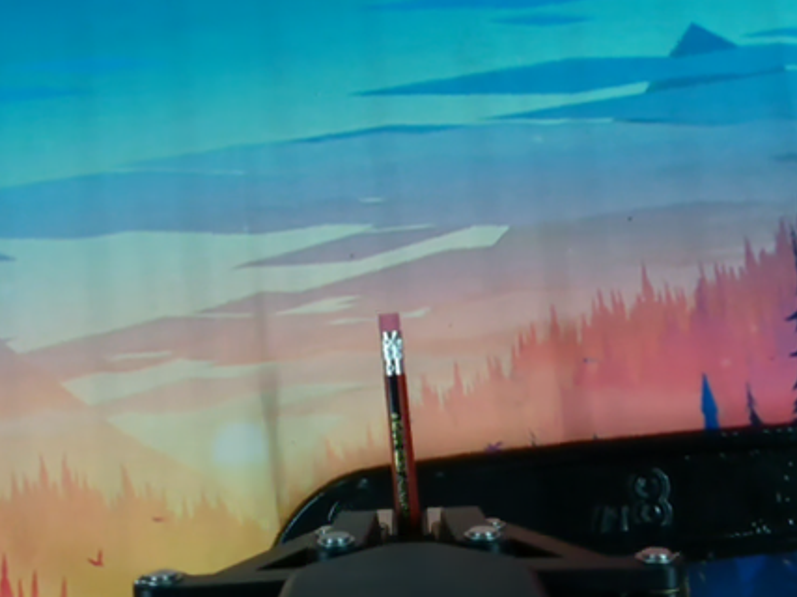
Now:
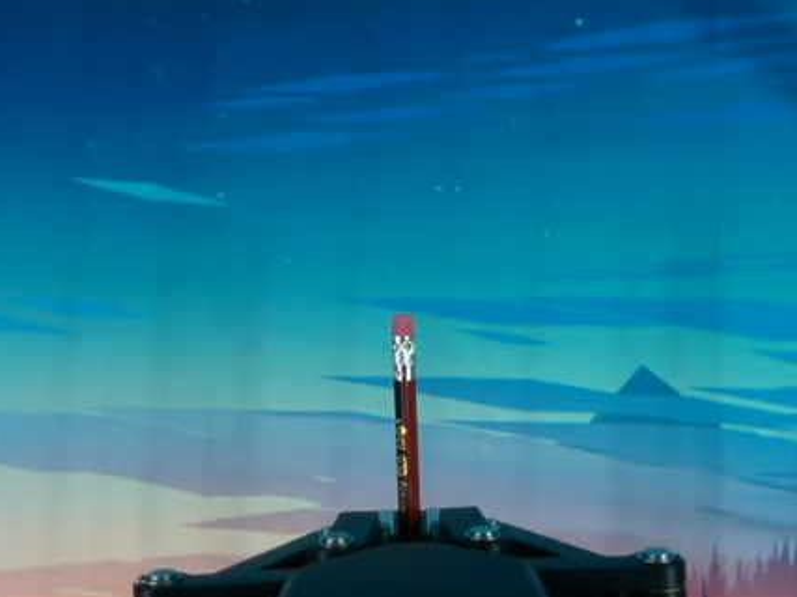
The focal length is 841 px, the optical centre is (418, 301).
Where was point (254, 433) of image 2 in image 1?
[292, 164]
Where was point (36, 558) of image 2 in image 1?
[84, 329]
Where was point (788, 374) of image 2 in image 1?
out of view
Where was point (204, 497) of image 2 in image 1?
[250, 237]
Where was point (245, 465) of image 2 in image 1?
[288, 198]
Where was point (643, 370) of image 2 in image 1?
[693, 27]
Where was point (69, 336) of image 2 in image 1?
[83, 95]
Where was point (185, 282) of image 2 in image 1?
[195, 20]
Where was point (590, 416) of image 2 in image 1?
[645, 86]
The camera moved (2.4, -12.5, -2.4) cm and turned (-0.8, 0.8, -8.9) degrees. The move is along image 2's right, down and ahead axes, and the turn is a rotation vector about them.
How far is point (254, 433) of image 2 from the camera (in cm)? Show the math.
Match in image 1: (292, 164)
Lens distortion: small
With the camera's turn undone = (292, 164) rotated by (0.8, -0.8, 8.9) degrees = (303, 133)
Parallax in y = 133 - 433 = -300 px
Pixels from centre = 133 - 301 = -168 px
Depth = (focal length × move down - pixels from centre × move ahead) / parallax = (841 × (-12.5) - (-168) × (-2.4)) / (-300) = (-10512.5 - 403.2) / (-300) = -10915.7 / (-300) = 36.4 cm
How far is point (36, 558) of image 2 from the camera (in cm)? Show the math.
Match in image 1: (84, 329)
Lens distortion: small
With the camera's turn undone = (84, 329) rotated by (0.8, -0.8, 8.9) degrees = (71, 264)
Parallax in y = 264 - 558 = -294 px
Pixels from centre = 264 - 301 = -37 px
Depth = (focal length × move down - pixels from centre × move ahead) / parallax = (841 × (-12.5) - (-37) × (-2.4)) / (-294) = (-10512.5 - 88.8) / (-294) = -10601.3 / (-294) = 36.1 cm
